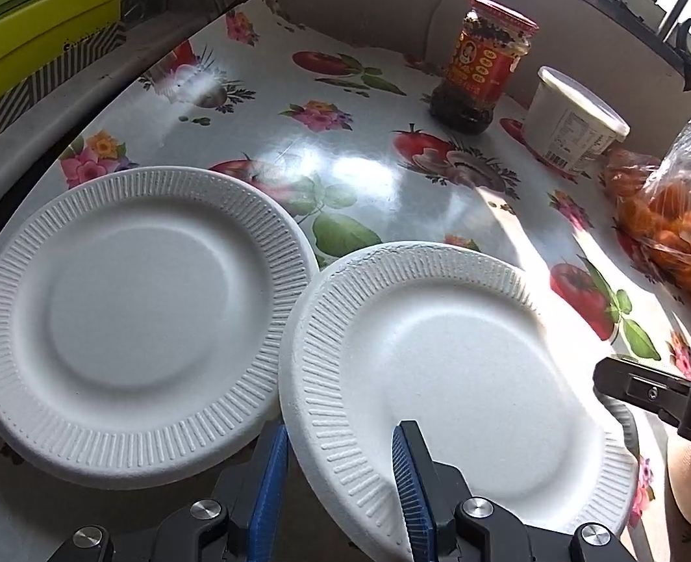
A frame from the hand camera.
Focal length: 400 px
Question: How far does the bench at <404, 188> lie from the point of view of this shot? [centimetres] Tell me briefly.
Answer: In this image, the depth of the bench at <404, 188> is roughly 27.7 centimetres.

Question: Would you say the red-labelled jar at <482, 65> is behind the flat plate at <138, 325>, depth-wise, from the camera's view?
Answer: Yes.

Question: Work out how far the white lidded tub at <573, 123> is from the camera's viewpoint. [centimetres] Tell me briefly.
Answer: In this image, the depth of the white lidded tub at <573, 123> is roughly 33.8 centimetres.

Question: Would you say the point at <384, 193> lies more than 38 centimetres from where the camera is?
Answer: No.

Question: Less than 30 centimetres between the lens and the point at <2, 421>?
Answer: Yes.

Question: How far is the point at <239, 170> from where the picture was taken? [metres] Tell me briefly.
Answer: The z-distance from the camera to the point at <239, 170> is 0.249 metres.

